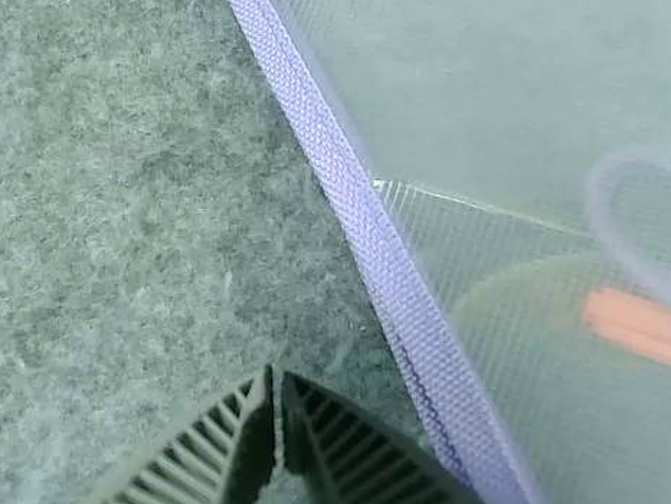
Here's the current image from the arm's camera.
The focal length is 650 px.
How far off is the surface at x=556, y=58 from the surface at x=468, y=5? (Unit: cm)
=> About 2.7 cm.
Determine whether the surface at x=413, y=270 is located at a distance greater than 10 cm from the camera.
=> Yes.
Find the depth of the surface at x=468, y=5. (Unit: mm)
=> About 178 mm.
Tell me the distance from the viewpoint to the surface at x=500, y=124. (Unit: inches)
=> About 6.6 in.
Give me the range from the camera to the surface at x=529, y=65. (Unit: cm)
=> About 17.1 cm.
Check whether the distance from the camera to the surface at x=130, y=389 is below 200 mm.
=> Yes.
